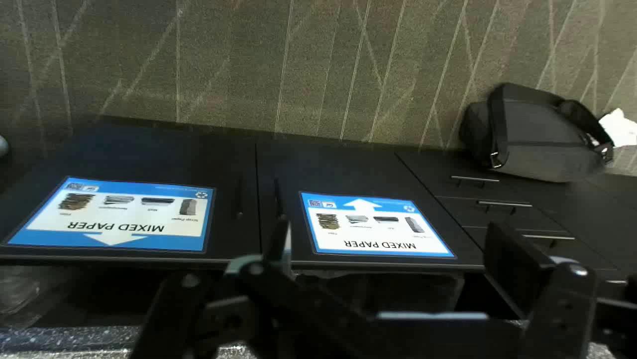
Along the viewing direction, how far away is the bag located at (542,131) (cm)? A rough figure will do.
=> About 119cm
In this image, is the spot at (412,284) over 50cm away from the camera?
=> Yep
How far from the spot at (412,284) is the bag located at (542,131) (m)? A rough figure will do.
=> About 0.80m
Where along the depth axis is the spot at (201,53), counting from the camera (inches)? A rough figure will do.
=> About 42in
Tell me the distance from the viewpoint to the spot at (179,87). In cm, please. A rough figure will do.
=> About 109cm
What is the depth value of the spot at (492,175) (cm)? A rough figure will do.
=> About 116cm
